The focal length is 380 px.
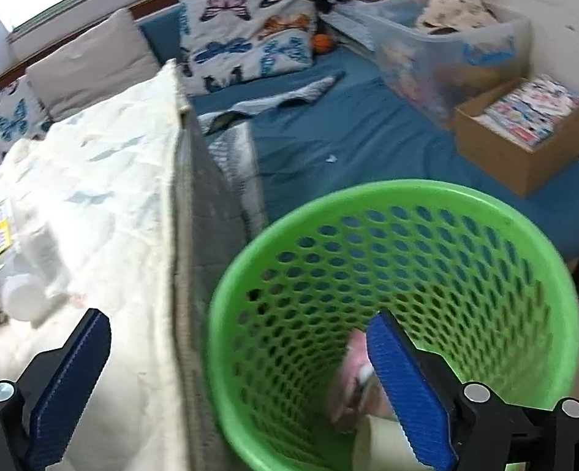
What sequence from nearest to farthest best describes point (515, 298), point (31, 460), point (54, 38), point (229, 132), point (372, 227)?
1. point (31, 460)
2. point (515, 298)
3. point (372, 227)
4. point (229, 132)
5. point (54, 38)

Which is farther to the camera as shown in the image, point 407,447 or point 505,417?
point 407,447

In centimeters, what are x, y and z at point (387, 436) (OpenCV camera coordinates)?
(10.1, 19.6, 32.5)

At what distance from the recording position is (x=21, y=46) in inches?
71.69

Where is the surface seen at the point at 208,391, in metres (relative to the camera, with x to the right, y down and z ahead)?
(-0.049, 0.101, 0.225)

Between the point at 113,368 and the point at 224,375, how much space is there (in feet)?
0.244

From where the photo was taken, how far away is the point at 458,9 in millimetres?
702

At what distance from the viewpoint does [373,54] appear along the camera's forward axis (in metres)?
1.184

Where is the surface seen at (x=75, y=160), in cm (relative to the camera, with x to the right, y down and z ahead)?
(-31.3, -10.9, 48.5)

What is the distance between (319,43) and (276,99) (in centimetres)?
44.8

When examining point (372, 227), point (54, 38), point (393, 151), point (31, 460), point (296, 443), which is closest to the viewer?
point (31, 460)

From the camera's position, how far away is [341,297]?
0.400m

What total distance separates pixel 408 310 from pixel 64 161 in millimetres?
525

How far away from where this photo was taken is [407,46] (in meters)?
0.776

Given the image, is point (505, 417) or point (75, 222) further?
point (75, 222)

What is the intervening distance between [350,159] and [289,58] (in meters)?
0.722

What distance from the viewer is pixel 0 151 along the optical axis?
139.5cm

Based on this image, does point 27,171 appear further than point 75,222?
Yes

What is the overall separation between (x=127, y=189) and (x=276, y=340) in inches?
8.60

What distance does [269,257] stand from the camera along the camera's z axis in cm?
32.2

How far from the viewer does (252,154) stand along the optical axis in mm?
963

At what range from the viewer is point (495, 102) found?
0.726m

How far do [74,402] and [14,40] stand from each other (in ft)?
9.147
